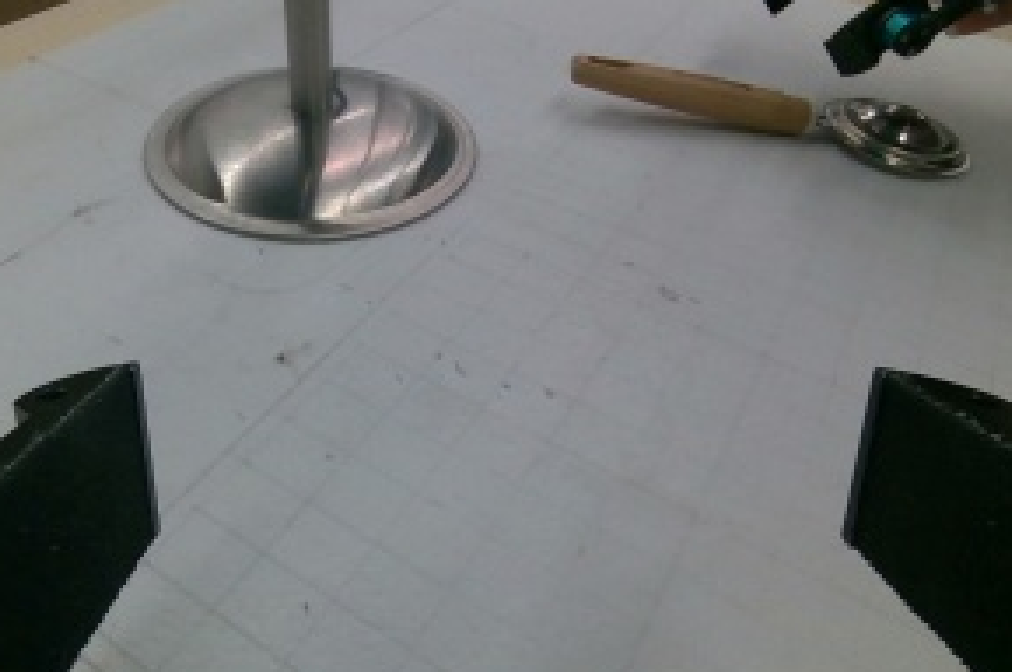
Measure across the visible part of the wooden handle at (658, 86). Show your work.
True size: about 12.1 cm
Opposite edges: (571, 67), (810, 120)
Size in pixels = sqrt((810 - 571)^2 + (120 - 67)^2) = 245 px
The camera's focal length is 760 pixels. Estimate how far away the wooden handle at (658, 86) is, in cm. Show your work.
Depth = focal length * true size / size in pixels = 760 * 12.1 / 245 = 37.5 cm
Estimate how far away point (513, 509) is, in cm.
21.9
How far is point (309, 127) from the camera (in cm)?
34.0
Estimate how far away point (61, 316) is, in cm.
26.3
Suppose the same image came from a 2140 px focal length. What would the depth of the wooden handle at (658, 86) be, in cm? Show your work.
Depth = focal length * true size / size in pixels = 2140 * 12.1 / 245 = 105.7 cm
